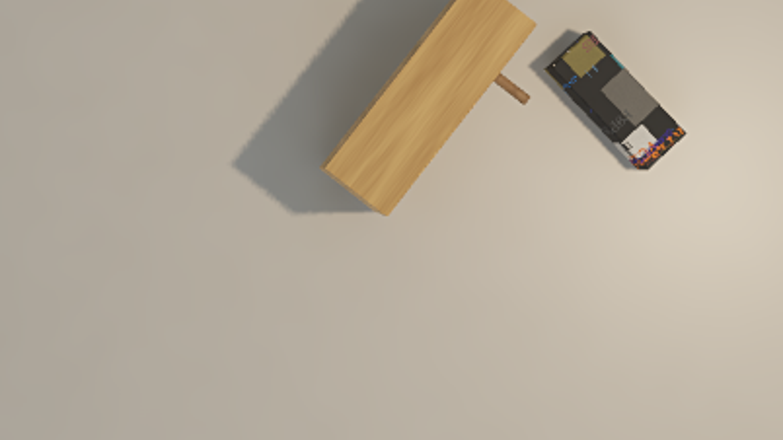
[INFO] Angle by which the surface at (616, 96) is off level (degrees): 0
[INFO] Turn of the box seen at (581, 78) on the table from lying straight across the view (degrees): 47
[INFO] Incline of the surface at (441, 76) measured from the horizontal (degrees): 0
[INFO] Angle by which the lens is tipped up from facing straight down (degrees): 5
